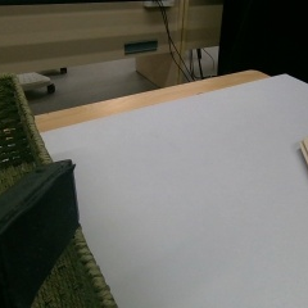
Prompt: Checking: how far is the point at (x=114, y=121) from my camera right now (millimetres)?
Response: Around 478 millimetres.

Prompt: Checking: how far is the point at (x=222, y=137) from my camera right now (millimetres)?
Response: Around 447 millimetres.

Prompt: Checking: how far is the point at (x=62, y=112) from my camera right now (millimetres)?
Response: Around 533 millimetres.

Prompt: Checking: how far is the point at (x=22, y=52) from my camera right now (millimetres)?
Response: Around 1322 millimetres.

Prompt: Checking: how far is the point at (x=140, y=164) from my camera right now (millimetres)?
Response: Around 389 millimetres.

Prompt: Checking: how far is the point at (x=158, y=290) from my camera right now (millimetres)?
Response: Around 248 millimetres.

